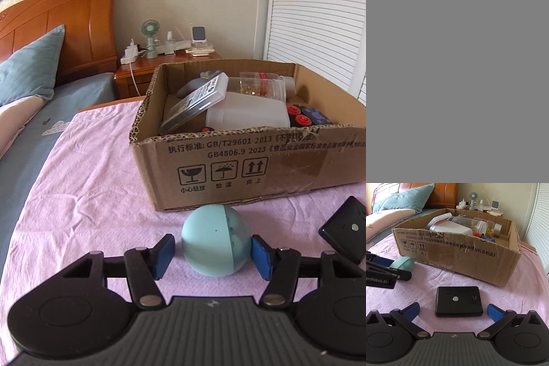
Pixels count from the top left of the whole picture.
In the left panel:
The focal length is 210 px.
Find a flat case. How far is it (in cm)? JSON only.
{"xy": [195, 103], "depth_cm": 19.7}
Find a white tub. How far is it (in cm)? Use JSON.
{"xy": [248, 114], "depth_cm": 19.5}
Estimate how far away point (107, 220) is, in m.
0.178
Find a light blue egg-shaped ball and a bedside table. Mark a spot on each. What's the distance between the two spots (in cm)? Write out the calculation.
Light blue egg-shaped ball: at (216, 242), depth ≈ 13.5 cm
Bedside table: at (141, 67), depth ≈ 72.5 cm
Gap in the image plane ≈ 61.3 cm
Depth gap = 72.5 - 13.5 = 59.0 cm
Distance = sqrt(gap in the image plane^2 + depth gap^2) = sqrt(61.3^2 + 59.0^2) = 85.1 cm
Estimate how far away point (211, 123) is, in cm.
19.5
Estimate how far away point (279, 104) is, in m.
0.210
